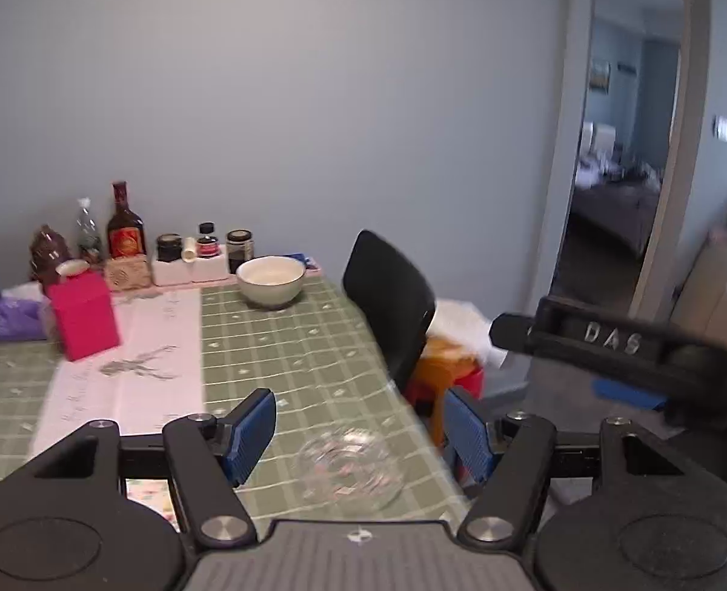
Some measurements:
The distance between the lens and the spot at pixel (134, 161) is 965 millimeters.
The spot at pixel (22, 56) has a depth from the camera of 737 millimeters.
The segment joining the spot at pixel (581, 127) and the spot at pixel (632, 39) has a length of 4850 millimeters.
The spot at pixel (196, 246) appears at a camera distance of 1052 millimeters.
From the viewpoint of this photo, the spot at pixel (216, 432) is 98 millimeters away.
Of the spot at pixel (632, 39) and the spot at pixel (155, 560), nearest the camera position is the spot at pixel (155, 560).
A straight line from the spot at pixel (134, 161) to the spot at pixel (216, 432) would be 1072 millimeters long.
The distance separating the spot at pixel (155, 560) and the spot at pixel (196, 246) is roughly 1084 millimeters.
